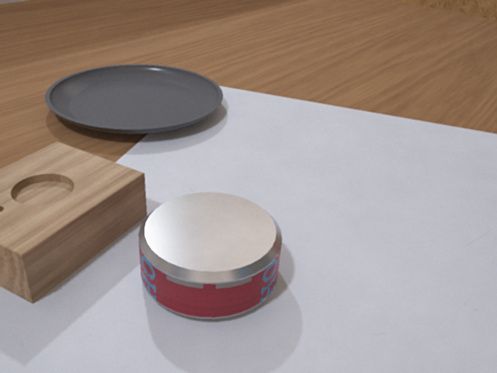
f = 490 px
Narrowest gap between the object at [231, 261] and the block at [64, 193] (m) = 0.028
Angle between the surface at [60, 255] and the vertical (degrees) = 0
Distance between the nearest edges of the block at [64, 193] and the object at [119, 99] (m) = 0.069
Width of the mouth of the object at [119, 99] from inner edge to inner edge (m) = 0.171
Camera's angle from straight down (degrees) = 58
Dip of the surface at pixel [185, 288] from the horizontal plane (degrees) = 90
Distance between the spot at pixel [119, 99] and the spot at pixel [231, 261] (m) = 0.317
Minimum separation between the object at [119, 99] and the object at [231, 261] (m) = 0.136
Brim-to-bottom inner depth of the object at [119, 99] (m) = 0.012
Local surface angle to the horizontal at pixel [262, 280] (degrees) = 90
